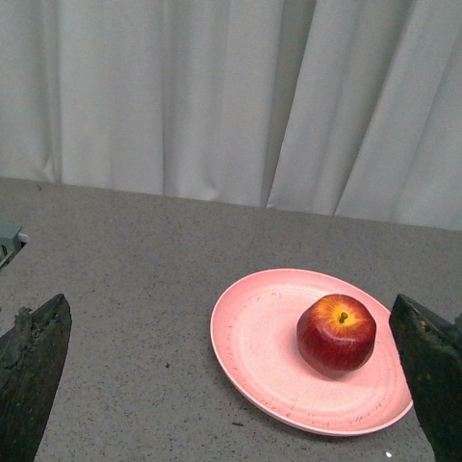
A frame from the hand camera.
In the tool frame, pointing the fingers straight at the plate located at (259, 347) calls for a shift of 6.9cm to the right and 26.3cm down.
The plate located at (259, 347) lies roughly 36.1cm from the fingertips.
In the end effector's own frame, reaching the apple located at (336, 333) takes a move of 13.3cm to the right, 20.3cm down and 19.9cm forward.
